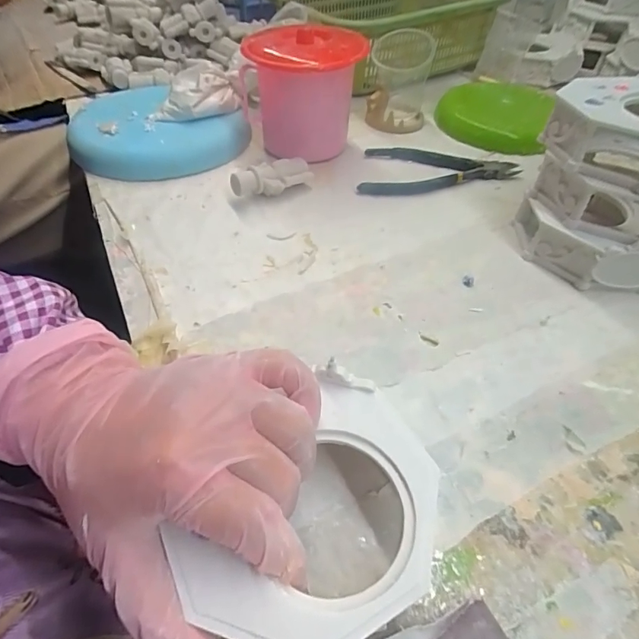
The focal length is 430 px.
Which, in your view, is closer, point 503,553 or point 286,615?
point 286,615

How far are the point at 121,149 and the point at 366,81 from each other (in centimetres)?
31.0

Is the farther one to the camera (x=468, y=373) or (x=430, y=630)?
(x=468, y=373)

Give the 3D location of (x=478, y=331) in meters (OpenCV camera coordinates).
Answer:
(0.108, 0.008, 0.298)

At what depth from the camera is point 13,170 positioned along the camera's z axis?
473 mm

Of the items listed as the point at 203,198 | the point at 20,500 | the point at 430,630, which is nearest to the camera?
the point at 430,630

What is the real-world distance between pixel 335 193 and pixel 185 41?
0.328m

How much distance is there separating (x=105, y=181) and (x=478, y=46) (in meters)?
0.515

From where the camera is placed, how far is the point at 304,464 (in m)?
0.186

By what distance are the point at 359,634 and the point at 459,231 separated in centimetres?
30.4

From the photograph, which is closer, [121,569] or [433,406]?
[121,569]

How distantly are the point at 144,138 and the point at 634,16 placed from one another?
2.155 ft

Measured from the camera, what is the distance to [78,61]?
0.542m

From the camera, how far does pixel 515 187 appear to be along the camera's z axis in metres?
0.418

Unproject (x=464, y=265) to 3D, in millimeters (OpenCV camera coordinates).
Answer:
(114, -42, 340)

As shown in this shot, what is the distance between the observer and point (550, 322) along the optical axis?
0.303 metres

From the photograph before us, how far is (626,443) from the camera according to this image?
24.8 centimetres

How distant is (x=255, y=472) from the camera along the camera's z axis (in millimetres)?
168

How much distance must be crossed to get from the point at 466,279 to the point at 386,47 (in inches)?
13.29

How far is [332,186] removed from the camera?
1.358ft

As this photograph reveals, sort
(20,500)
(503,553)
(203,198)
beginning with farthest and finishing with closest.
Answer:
(203,198) → (20,500) → (503,553)

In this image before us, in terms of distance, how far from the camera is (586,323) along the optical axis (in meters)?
0.305

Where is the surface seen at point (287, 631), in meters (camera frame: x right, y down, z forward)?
(-0.012, 0.110, 0.155)
